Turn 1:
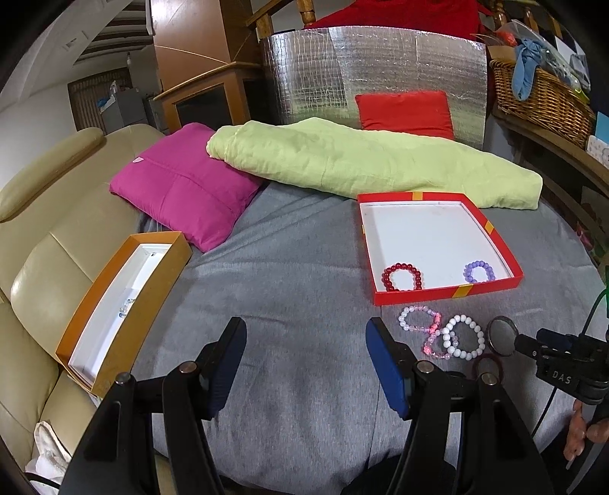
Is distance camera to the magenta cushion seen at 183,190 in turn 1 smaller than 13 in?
No
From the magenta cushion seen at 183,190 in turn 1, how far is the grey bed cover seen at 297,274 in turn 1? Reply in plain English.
I get 13.1 in.
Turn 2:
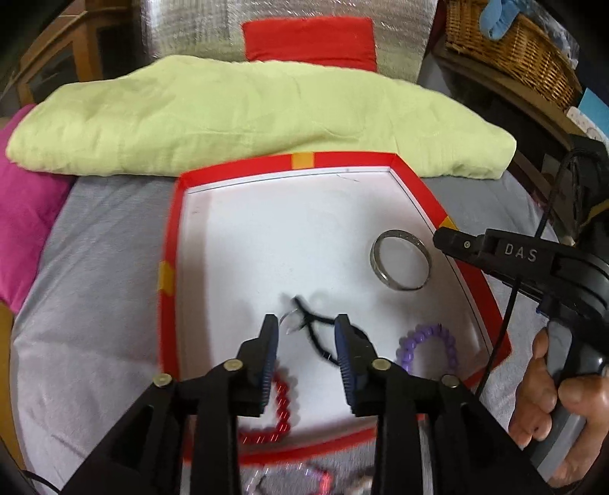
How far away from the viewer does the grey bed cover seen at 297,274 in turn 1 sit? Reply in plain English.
That's 14.8 in.
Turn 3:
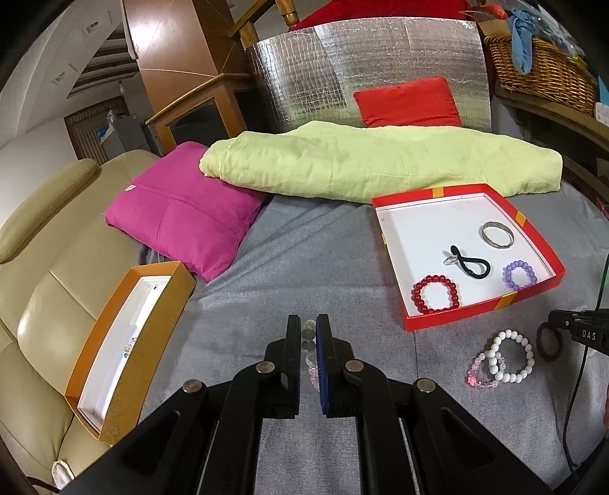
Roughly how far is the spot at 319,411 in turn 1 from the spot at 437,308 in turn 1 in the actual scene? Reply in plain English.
Just about 8.1 in.
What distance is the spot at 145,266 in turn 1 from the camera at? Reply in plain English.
17.7 in from the camera.
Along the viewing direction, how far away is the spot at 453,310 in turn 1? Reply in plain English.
10.8 in.
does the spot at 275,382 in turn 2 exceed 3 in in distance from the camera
Yes
